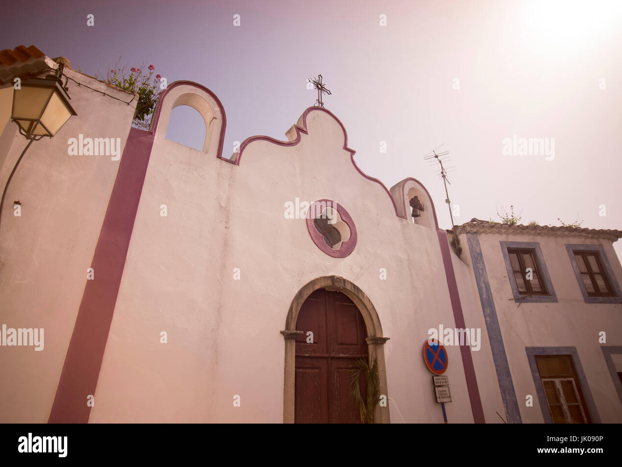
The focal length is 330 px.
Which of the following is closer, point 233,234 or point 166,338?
point 166,338

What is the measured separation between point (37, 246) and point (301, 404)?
427 cm

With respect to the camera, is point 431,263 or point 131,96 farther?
point 431,263

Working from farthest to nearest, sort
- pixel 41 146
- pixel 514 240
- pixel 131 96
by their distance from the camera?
pixel 514 240
pixel 131 96
pixel 41 146

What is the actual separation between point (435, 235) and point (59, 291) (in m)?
7.72

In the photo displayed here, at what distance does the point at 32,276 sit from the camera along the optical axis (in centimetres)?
375

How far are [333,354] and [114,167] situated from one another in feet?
15.3

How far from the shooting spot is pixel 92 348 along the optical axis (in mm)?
3862

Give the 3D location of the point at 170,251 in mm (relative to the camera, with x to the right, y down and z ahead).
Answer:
(-2035, 262, 4810)

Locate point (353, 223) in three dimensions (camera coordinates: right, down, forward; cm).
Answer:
(91, -21, 711)

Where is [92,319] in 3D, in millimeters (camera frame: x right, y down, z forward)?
(-2606, 1029, 3948)

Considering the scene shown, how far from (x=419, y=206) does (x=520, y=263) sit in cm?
315

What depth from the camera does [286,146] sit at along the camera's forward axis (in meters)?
6.86

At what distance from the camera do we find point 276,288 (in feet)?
18.3

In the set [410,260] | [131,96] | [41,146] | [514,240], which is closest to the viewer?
[41,146]

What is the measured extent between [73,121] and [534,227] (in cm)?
1058

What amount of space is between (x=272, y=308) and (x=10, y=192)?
368 cm

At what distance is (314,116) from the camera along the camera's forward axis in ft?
25.6

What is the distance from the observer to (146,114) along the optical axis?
600 cm

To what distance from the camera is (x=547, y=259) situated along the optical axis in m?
9.01

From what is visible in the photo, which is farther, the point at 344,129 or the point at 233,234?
the point at 344,129

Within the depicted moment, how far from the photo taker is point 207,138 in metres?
6.05
